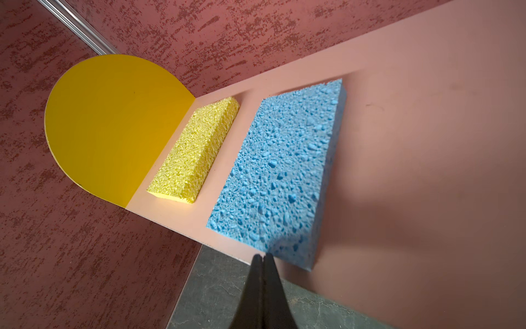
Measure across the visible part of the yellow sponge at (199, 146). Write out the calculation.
Actual size ≈ 12.3 cm
Endpoints: (168, 198), (229, 97)
Size in pixels = √((229 - 168)² + (198 - 97)²) = 118 px
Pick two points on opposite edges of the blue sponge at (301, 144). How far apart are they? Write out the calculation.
Actual size ≈ 11.4 cm
Endpoints: (258, 249), (327, 83)
Size in pixels = √((327 - 258)² + (249 - 83)²) = 180 px
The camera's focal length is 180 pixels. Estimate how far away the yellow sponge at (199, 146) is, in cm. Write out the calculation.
Depth = focal length · actual size / size in pixels = 180 · 12.3 / 118 = 18.8 cm
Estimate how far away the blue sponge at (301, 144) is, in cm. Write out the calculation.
Depth = focal length · actual size / size in pixels = 180 · 11.4 / 180 = 11.4 cm
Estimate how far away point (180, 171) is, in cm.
18.9
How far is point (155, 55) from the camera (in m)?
0.486
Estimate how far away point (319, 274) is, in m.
0.090
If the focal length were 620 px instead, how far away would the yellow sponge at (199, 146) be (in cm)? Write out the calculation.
Depth = focal length · actual size / size in pixels = 620 · 12.3 / 118 = 64.6 cm
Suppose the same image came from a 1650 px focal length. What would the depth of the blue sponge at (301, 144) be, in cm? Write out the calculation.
Depth = focal length · actual size / size in pixels = 1650 · 11.4 / 180 = 104.5 cm
